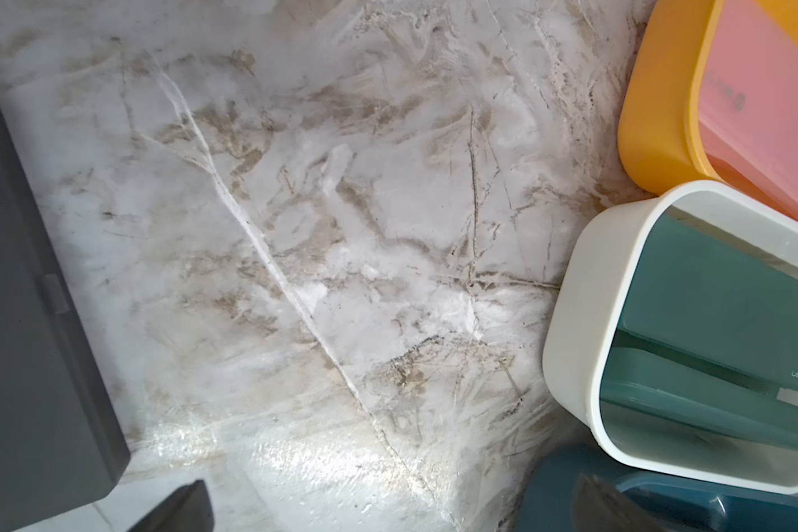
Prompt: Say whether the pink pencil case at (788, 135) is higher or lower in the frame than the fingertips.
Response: higher

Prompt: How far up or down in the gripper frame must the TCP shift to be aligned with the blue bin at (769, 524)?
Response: down by 21.6 centimetres

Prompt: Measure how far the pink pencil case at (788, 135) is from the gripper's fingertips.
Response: ~34.6 centimetres

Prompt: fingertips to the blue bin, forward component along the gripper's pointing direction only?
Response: ~13.3 centimetres

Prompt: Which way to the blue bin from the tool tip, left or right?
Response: right

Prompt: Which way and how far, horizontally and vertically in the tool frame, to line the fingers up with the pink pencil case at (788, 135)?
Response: right by 26.8 centimetres; up by 5.9 centimetres

